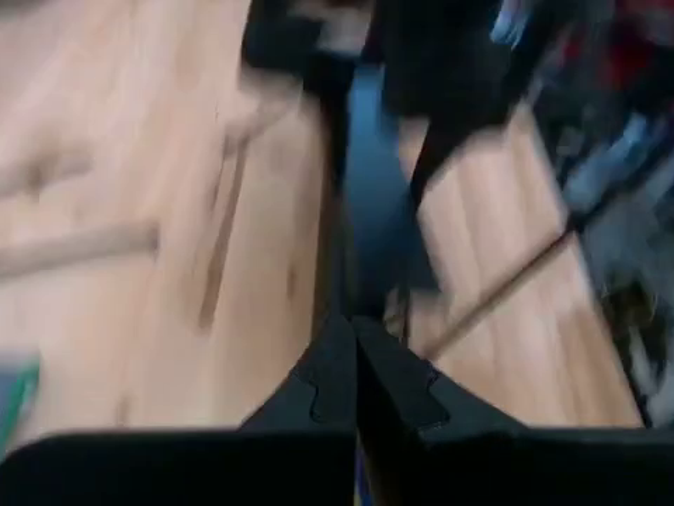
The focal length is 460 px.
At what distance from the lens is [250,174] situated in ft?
1.215

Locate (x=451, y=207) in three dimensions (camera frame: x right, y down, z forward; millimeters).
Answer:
(111, -45, 453)

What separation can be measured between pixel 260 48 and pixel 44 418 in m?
0.216

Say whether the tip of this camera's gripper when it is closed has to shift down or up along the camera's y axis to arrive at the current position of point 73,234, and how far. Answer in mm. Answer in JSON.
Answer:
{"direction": "up", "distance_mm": 32}

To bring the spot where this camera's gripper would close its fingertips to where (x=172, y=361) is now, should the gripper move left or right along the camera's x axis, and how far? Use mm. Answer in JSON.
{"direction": "left", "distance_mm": 102}

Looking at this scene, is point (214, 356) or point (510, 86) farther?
point (214, 356)

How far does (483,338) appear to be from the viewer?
374 mm

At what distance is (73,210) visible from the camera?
0.289 m

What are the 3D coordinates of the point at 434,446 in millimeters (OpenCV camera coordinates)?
(11, 23, 54)

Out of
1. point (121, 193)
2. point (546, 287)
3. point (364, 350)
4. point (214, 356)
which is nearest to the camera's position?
point (364, 350)

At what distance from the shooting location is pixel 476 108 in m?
0.202

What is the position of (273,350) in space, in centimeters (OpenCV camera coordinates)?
(-4.2, 6.3, 29.3)

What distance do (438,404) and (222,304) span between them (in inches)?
9.82

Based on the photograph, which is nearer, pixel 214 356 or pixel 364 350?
pixel 364 350

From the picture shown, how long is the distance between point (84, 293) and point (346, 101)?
19.0 cm

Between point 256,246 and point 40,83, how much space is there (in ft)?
0.687

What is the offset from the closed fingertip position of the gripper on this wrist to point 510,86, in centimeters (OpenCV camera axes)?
(6.9, -9.1, 8.8)

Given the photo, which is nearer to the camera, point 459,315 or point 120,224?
point 120,224

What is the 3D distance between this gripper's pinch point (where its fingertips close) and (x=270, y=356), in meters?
0.192

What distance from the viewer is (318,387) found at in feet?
0.224

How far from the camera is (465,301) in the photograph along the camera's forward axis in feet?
1.276

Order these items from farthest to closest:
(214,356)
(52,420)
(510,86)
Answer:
(214,356)
(52,420)
(510,86)

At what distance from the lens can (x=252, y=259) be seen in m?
0.325

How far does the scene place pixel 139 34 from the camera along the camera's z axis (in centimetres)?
41.1

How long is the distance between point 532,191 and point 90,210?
45.5cm

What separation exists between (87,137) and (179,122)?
0.238 feet

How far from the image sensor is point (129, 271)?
0.927 ft
